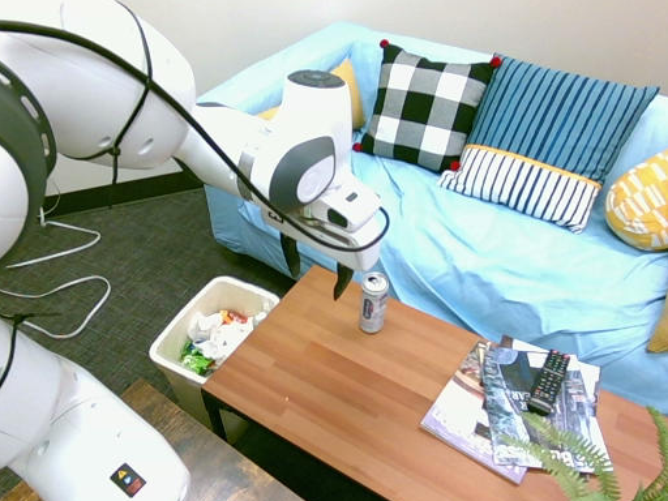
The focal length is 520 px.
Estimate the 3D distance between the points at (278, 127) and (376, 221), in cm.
20.1
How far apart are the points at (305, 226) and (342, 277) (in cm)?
9.6
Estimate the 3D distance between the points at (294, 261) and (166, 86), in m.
0.500
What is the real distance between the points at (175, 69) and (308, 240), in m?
0.431
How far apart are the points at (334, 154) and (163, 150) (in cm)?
26.6
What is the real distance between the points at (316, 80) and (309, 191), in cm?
12.5
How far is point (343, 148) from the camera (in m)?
0.639
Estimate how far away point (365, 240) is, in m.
0.695
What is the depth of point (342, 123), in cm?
61.5
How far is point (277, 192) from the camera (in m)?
0.570
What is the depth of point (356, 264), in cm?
73.3
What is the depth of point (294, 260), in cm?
84.1
